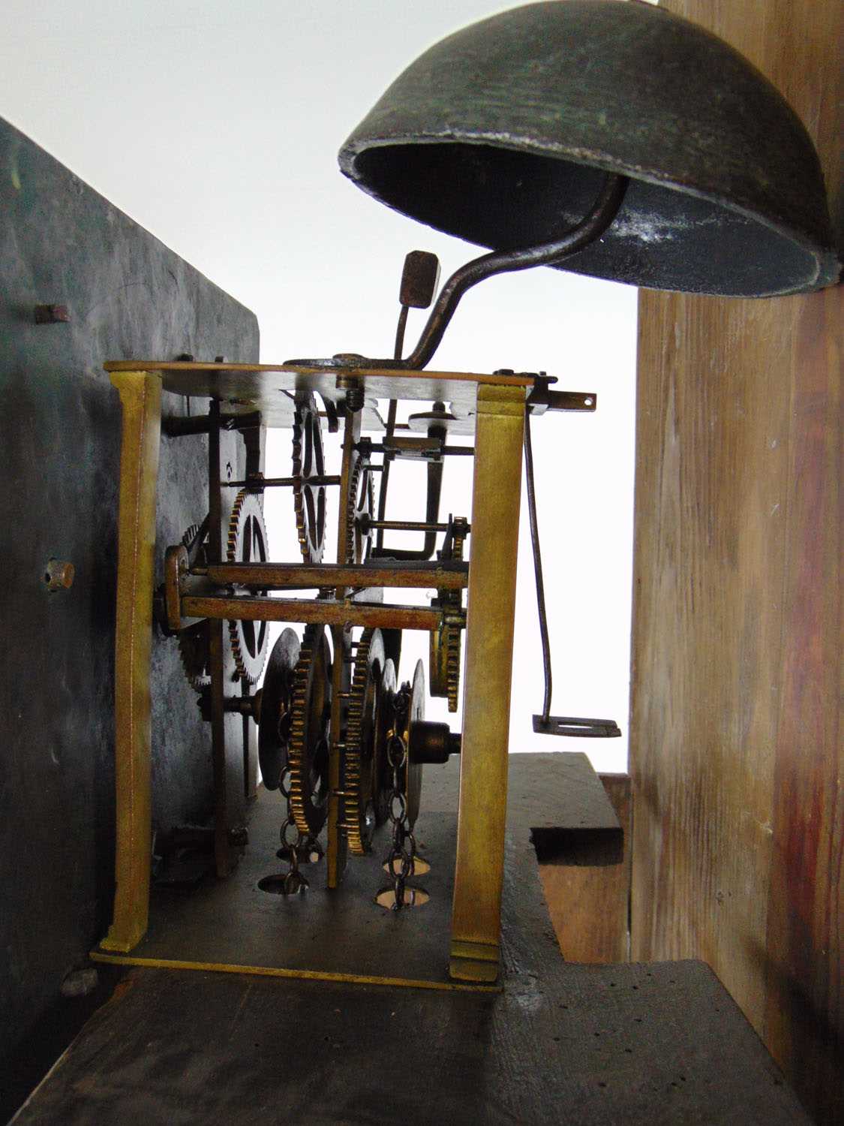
Q1. Given the vertical brass post seen at 485,686 and the bell support rod seen at 488,270, return the one closer to the camera.
A1. bell support rod

Q2. Give the depth of the spot at pixel 482,929 relative to the camera. (Unit: cm)
A2. 42.0

Q3. Please tell me whether the spot at pixel 58,825 or the spot at pixel 671,150 is farther from the camera.
A3. spot at pixel 58,825

Q4. depth from camera for the spot at pixel 25,246
(Unit: cm)
A4. 40.4

Q5. how far is the bell support rod seen at 488,270 from the vertical brass post seen at 485,686 in real life
(Unit: cm)
A5. 12.2

